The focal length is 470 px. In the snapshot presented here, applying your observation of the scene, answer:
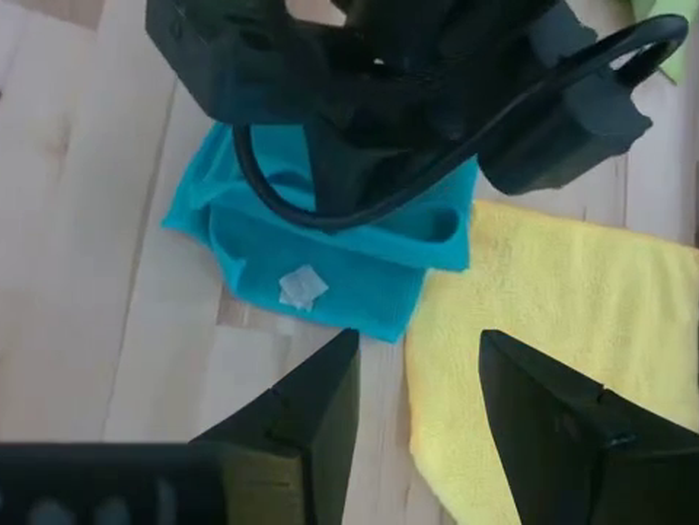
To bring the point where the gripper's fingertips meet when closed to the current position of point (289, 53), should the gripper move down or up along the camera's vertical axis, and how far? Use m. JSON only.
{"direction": "up", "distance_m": 0.076}

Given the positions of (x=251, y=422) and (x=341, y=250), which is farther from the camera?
(x=341, y=250)

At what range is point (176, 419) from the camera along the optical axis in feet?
0.83

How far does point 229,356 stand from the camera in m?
0.27

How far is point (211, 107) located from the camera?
0.416 feet

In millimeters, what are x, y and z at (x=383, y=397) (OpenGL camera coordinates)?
(22, -84, -293)

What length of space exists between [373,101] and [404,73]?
15 mm

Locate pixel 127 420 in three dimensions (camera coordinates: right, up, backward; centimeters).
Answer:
(-11.3, -8.1, -24.6)

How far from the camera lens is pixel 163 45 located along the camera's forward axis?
14.0cm

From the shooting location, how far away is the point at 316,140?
167 mm

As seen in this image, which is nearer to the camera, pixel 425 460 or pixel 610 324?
pixel 425 460

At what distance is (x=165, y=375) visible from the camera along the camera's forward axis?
25.4cm

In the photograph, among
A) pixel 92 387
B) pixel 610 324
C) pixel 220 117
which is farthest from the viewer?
pixel 610 324

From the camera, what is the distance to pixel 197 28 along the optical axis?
123mm

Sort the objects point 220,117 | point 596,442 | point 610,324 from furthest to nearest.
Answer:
point 610,324 → point 220,117 → point 596,442

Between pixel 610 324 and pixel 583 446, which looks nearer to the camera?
pixel 583 446

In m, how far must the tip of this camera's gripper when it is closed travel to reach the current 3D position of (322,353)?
0.03

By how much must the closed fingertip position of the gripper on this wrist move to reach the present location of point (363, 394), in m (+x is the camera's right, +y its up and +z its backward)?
(-0.008, -0.062, -0.181)

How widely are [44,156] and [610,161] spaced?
0.40m

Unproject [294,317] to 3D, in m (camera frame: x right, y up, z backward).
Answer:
(-0.032, -0.032, -0.280)

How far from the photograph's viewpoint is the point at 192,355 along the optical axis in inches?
10.20

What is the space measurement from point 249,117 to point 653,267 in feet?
1.26

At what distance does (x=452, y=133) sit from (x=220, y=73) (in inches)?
3.10

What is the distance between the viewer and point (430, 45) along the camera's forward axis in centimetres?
15.3

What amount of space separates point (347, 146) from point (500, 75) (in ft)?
0.18

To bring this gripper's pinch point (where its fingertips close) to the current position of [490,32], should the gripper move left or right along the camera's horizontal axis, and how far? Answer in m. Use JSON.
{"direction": "right", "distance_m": 0.027}
